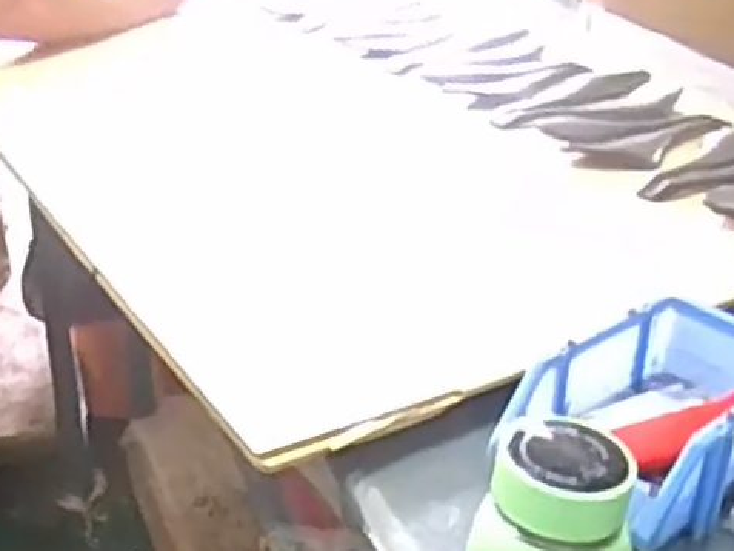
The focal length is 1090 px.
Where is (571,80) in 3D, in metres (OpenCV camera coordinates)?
(0.247, -0.235, 1.329)

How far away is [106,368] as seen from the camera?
213.1 cm

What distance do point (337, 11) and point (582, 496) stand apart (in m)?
1.311

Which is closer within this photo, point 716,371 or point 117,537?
point 716,371

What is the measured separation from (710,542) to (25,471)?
1.421 meters

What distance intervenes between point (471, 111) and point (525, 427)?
748 mm

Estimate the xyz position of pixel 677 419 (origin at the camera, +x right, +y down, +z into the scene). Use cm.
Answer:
(19.7, 9.1, 69.7)

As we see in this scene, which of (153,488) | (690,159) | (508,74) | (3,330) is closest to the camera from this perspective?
(690,159)

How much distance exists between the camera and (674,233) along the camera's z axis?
99.4cm

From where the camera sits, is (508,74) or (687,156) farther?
(508,74)

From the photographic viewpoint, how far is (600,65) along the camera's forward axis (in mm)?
1390

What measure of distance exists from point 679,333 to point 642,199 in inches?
12.26

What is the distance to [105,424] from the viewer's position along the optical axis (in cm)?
210.5

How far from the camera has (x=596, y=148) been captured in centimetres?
114.7

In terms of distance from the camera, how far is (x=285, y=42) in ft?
4.739

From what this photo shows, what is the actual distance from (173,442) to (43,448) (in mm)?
222

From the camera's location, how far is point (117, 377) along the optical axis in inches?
83.95

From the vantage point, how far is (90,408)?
6.938ft

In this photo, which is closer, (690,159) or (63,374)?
(690,159)

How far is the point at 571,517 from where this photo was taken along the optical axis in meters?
0.505

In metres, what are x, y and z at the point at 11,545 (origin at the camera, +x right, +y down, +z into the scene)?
(-0.573, 0.436, 1.729)

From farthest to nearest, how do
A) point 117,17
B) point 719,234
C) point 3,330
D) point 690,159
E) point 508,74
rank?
1. point 3,330
2. point 117,17
3. point 508,74
4. point 690,159
5. point 719,234
